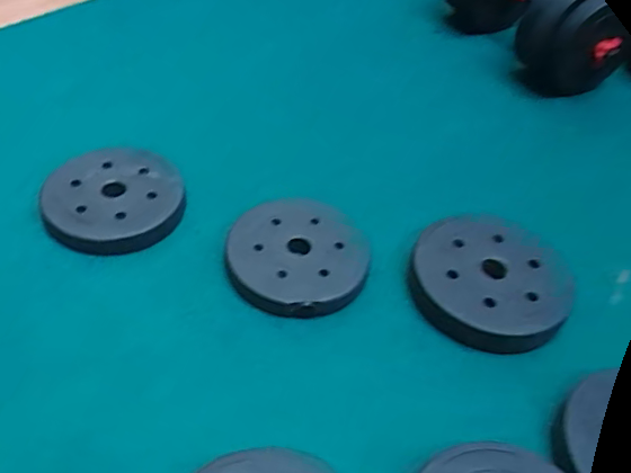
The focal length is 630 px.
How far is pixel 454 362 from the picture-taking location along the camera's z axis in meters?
0.695

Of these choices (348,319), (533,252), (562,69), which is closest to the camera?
(348,319)

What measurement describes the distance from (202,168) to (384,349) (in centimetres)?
110.2

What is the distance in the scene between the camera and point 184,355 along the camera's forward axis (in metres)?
0.669

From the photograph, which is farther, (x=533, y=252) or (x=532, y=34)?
(x=532, y=34)

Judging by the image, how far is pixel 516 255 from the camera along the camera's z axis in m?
0.794

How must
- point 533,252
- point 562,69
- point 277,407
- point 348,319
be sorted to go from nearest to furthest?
point 277,407, point 348,319, point 533,252, point 562,69

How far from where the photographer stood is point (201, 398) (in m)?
0.642

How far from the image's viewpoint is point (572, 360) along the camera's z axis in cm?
70.5

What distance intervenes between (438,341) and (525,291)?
128 mm

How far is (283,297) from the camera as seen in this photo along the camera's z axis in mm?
713

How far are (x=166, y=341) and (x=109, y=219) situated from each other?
0.181 m

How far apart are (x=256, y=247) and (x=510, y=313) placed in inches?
12.09

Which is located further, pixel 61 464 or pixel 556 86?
pixel 556 86

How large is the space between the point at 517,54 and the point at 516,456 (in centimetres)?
86.6

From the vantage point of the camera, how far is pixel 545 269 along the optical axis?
2.573 feet

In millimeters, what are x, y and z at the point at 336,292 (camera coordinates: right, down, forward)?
(24, 64, 719)

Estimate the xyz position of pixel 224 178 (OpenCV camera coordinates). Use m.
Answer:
(-0.250, -0.160, 1.727)

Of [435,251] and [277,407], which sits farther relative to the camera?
[435,251]

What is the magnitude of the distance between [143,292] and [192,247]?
0.267 ft

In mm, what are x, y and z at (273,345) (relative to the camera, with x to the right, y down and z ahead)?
(-47, 120, 692)

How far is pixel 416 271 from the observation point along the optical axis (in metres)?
0.753

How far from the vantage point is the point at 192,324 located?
2.282ft
